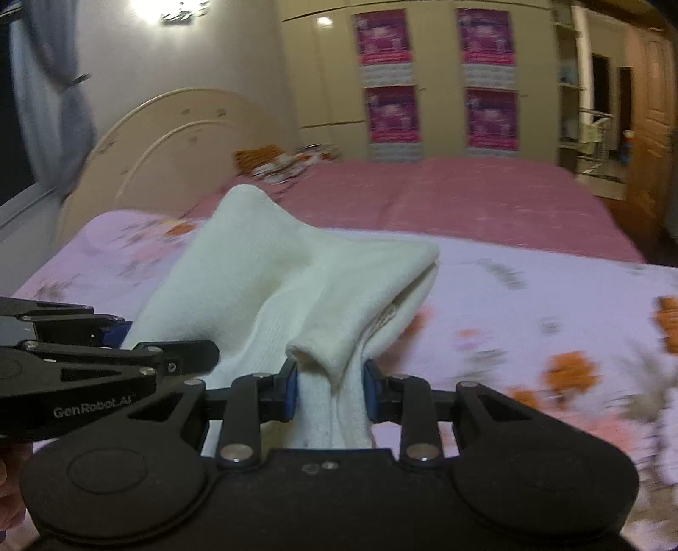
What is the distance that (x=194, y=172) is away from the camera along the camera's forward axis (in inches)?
54.55

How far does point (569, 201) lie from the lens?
1.033m

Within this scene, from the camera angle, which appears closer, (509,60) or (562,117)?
(509,60)

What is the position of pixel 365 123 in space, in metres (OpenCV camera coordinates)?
(0.241, -1.251, 2.127)

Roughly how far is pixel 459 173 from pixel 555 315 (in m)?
1.329

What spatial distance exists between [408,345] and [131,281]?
410mm

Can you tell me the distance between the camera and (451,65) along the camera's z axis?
1.647m

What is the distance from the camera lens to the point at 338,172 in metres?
1.754

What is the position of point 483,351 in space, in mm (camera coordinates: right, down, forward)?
(126, 50, 241)

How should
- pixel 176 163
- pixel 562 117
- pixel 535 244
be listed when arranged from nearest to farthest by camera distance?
pixel 535 244 → pixel 176 163 → pixel 562 117

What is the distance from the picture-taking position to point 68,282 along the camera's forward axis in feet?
1.423

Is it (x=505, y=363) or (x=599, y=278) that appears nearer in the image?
(x=505, y=363)

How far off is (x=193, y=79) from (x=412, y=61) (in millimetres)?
1443

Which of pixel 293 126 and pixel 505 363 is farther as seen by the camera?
pixel 293 126

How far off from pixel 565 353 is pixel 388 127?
227.1cm

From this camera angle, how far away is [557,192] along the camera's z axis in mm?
1115

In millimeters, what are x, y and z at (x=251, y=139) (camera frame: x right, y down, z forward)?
(-505, -939, 1751)

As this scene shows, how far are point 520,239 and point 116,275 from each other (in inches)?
40.66

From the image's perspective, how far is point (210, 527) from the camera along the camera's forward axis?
1.48 inches

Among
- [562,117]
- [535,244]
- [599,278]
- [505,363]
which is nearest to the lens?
[505,363]

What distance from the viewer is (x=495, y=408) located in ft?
0.251

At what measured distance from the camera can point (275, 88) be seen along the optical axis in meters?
1.923

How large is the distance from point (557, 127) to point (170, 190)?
249.4 centimetres
